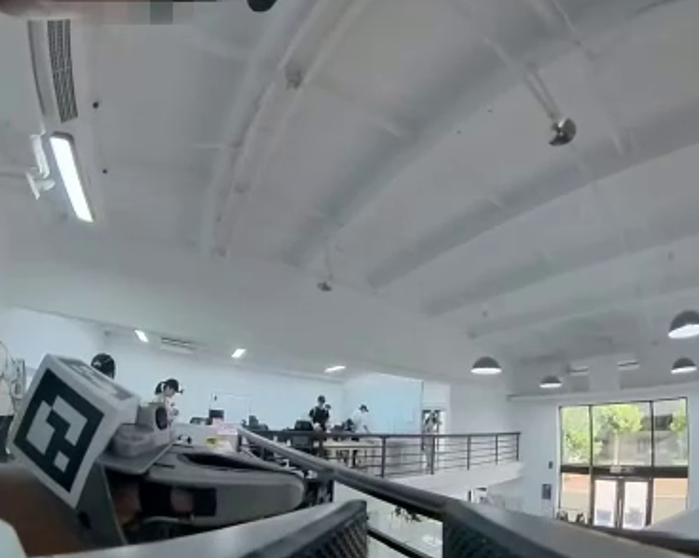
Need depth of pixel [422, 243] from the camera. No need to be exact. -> 409 cm
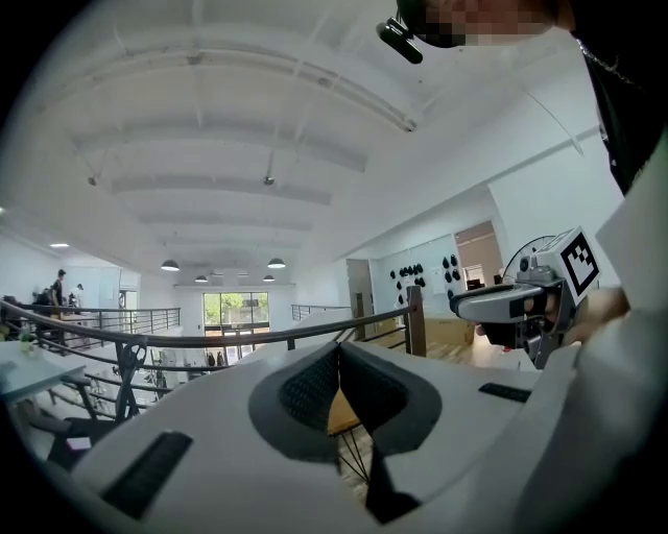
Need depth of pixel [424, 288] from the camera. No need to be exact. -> 366 cm
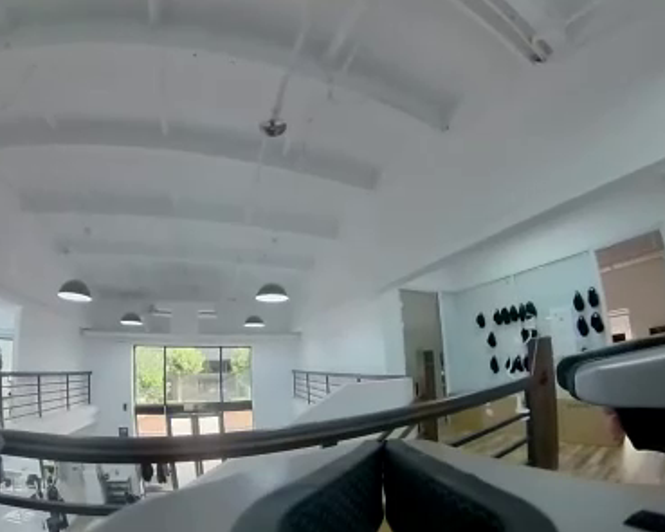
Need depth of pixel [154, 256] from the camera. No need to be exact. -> 504 cm
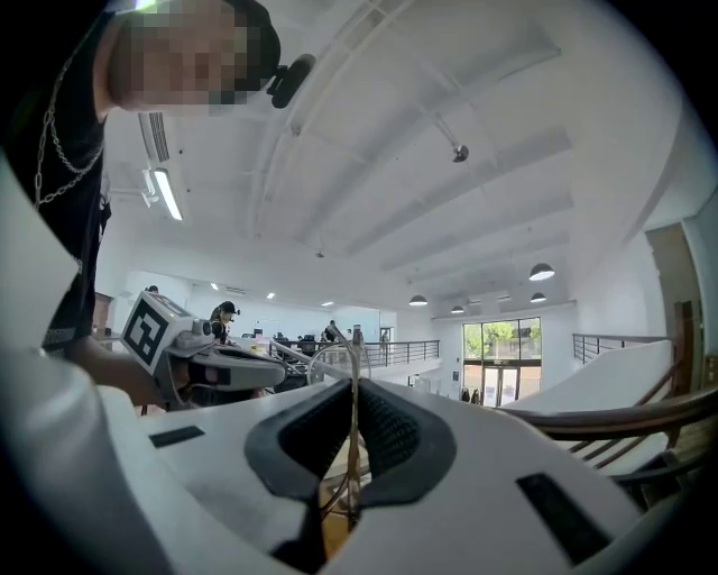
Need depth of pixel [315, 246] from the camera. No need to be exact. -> 459 cm
